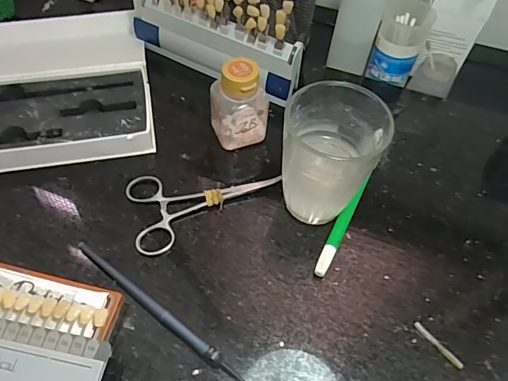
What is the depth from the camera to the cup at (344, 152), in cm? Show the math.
Edge pixels: (324, 80), (324, 224)
Real size across the line of sight ≈ 10.4 cm
Apparent size = 224 - 80 = 144 px
Focal length ≈ 420 px
Distance = focal length * real size / apparent size = 420 * 10.4 / 144 = 30.3 cm
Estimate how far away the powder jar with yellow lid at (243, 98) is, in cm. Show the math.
Edge pixels: (237, 57), (236, 149)
Real size across the line of sight ≈ 7.6 cm
Apparent size = sqrt((237 - 236)^2 + (149 - 57)^2) = 92 px
Distance = focal length * real size / apparent size = 420 * 7.6 / 92 = 34.7 cm
